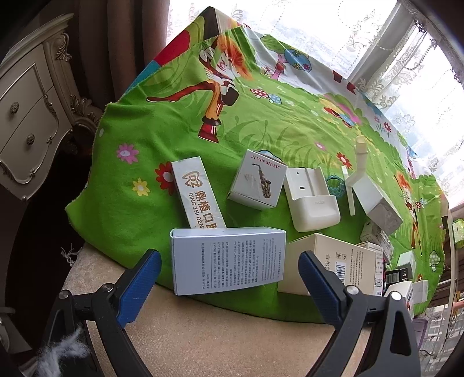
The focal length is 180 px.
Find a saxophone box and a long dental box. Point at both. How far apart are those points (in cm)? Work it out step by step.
Saxophone box: pixel (257, 183), depth ≈ 14.6 cm
Long dental box: pixel (197, 193), depth ≈ 15.7 cm
Offset across the image ≈ 5.2 cm
Depth offset = 15.7 - 14.6 = 1.1 cm
Straight-line distance = sqrt(offset across the image^2 + depth offset^2) = sqrt(5.2^2 + 1.1^2) = 5.3 cm
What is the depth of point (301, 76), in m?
0.384
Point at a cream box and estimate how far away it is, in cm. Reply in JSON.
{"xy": [333, 262], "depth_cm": 12.3}
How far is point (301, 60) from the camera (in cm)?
37.8
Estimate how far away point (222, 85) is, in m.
0.239
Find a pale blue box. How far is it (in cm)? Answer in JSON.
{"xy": [228, 259], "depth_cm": 11.5}
